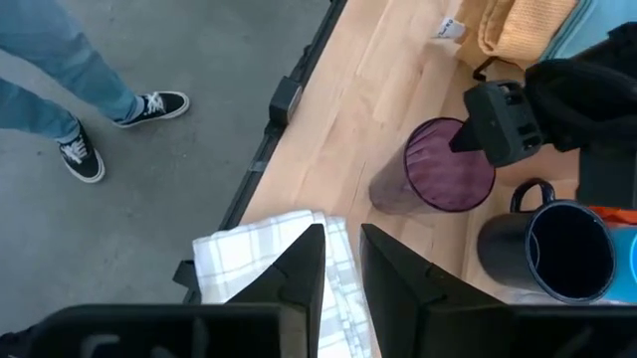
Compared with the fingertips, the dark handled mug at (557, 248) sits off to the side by 0.28 metres to the right.
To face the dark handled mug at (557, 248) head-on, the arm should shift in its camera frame down.
